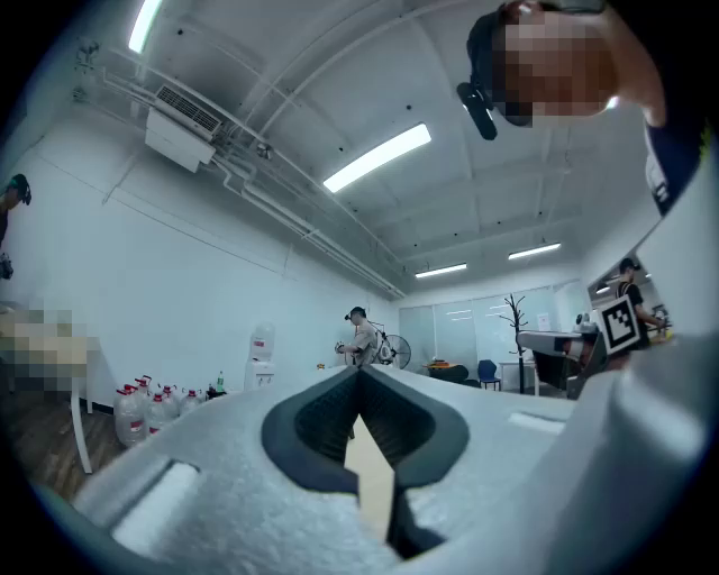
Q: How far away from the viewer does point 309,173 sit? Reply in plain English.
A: The camera sees point 309,173 at a depth of 2.4 m.
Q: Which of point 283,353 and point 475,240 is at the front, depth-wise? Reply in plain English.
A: In the comparison between point 283,353 and point 475,240, the closer to the camera is point 283,353.
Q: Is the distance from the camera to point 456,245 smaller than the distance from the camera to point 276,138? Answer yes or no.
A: no
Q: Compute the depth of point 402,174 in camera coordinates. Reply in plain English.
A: Measured from the camera, point 402,174 is 2.5 m away.
